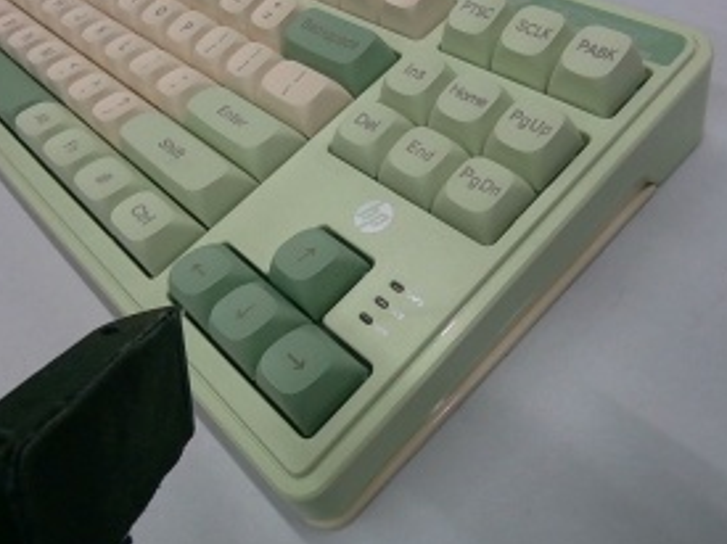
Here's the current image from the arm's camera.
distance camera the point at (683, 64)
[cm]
approximately 13.9 cm
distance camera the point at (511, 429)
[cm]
approximately 12.7 cm
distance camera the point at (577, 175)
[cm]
approximately 13.0 cm
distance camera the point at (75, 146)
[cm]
approximately 18.2 cm
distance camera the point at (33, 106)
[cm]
approximately 20.5 cm
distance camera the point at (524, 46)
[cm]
approximately 14.5 cm
